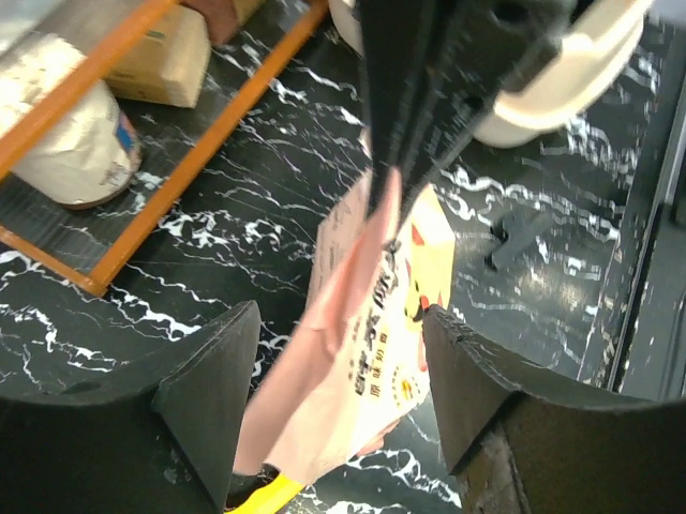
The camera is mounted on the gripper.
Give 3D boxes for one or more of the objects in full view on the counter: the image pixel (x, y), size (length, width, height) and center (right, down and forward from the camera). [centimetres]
- black plastic part: [519, 229], [10.2, 4.3, 1.6], [20.2, -2.9, 48.2] cm

